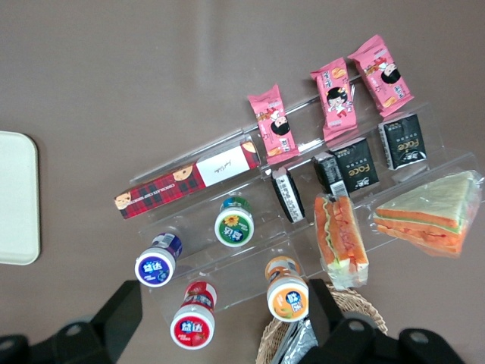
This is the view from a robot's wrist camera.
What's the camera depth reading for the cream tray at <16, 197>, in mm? about 569 mm
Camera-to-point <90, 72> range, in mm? about 529 mm
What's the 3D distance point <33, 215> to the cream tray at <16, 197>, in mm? about 47 mm
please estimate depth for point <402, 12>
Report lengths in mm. about 511 mm
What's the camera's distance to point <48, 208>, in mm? about 577 mm
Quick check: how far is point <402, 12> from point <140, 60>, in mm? about 475 mm
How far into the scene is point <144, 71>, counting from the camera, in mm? about 529 mm
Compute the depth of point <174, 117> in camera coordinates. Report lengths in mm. about 544 mm
